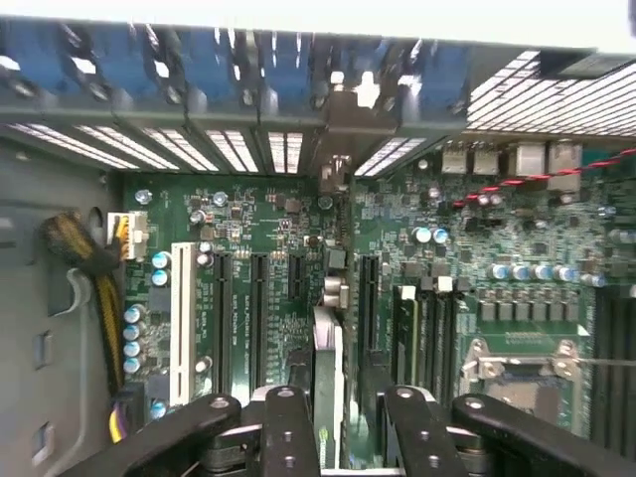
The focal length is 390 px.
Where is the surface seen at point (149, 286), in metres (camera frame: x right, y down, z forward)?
(-0.092, 0.024, 0.214)

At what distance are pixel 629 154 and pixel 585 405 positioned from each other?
0.150 m

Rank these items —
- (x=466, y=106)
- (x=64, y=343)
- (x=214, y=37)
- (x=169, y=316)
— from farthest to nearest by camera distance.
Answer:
1. (x=169, y=316)
2. (x=64, y=343)
3. (x=466, y=106)
4. (x=214, y=37)

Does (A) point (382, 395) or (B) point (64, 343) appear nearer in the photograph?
(A) point (382, 395)

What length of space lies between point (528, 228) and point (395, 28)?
0.195m

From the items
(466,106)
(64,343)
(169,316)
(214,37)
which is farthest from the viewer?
(169,316)

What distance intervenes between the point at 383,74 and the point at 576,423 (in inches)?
9.59

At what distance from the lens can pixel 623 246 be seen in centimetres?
23.5

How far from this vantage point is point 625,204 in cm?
23.5

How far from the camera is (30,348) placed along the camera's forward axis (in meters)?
0.149

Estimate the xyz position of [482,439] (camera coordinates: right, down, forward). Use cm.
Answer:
(4.0, 4.7, 9.3)

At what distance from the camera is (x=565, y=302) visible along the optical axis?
0.232m

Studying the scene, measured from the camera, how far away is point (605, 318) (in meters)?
0.234

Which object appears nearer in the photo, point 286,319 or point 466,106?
point 466,106

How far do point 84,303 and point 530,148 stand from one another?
23.3cm

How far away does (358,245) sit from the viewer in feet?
0.733

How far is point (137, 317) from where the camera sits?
0.209 meters

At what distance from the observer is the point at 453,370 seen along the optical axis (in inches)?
8.91

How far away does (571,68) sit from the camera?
3.55 inches

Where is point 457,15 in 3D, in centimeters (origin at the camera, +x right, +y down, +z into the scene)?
(2.6, -4.3, 7.3)

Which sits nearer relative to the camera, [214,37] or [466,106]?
[214,37]

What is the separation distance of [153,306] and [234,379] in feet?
0.196

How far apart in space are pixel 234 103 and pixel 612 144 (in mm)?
205
